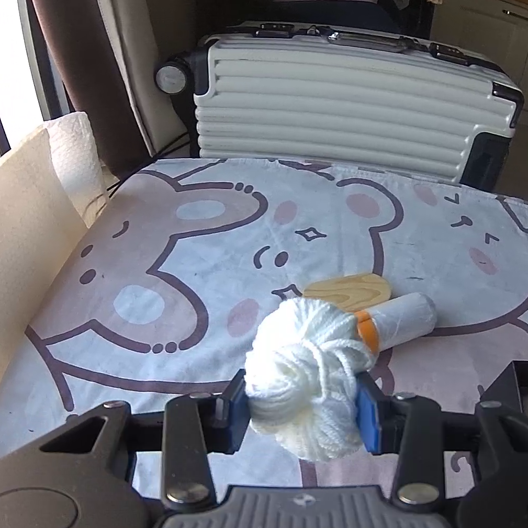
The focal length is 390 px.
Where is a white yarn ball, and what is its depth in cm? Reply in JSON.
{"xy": [305, 358], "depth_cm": 13.6}
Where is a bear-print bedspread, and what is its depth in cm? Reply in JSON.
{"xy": [157, 304], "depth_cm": 40.2}
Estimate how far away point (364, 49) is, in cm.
47.1
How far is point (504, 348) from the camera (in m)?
0.38
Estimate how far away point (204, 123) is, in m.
0.55
